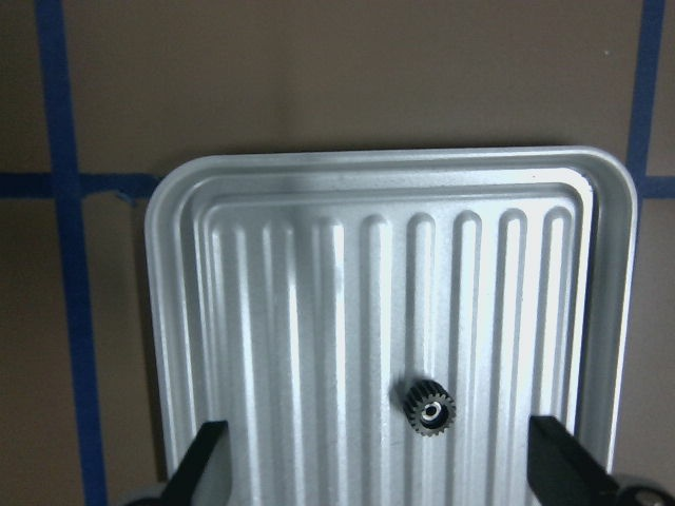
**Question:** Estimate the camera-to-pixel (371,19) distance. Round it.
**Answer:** 20 cm

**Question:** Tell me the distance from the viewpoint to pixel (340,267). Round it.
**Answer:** 21 cm

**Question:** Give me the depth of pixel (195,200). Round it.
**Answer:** 20 cm

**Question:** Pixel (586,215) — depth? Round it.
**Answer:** 22 cm

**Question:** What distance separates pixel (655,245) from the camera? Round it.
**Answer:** 23 cm

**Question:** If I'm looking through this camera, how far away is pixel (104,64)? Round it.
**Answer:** 19 cm

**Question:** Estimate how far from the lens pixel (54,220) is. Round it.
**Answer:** 20 cm

